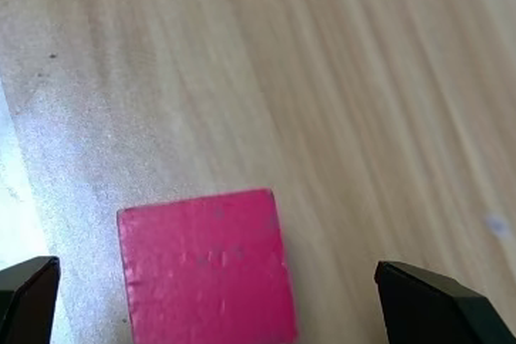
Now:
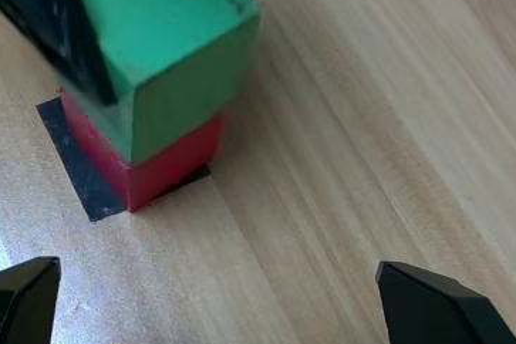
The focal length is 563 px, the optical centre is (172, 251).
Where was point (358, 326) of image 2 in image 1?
[311, 42]
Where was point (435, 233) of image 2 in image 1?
out of view
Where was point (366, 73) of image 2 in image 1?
out of view
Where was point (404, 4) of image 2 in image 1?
out of view
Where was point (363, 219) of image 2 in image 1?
out of view
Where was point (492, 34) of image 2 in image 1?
out of view
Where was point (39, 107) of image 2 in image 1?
out of view
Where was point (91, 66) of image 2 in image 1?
out of view
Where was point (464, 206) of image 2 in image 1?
out of view
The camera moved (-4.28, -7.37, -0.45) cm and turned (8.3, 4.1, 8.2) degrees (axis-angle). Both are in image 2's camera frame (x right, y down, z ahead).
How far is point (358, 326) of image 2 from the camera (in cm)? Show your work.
Match in image 1: (311, 42)
Lens distortion: small
Without the rotation = (311, 42) rotated by (-8.3, -4.1, -8.2) degrees = (240, 119)
Disparity in y = 119 - 326 = -207 px
Pixels from centre = 119 - 251 = -132 px
Depth = (focal length * move down - pixels from centre * move ahead) / disparity = (563 * (-7.37) - (-132) * (-0.45)) / (-207) = (-4149.31 - 59.4) / (-207) = -4208.71 / (-207) = 20.3 cm
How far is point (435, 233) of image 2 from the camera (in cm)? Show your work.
Match in image 1: out of view, so can't triangulate
Depth by eye ~ 21.3 cm
